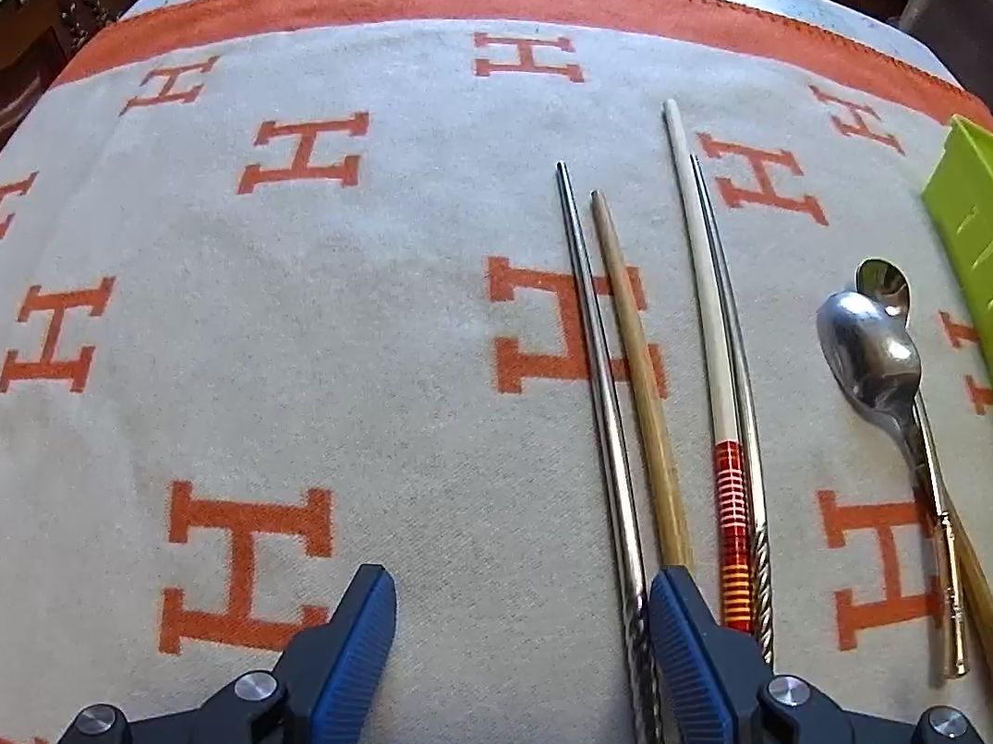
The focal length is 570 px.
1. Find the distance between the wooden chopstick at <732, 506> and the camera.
13.5 centimeters
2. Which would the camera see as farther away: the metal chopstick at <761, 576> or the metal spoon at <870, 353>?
The metal spoon
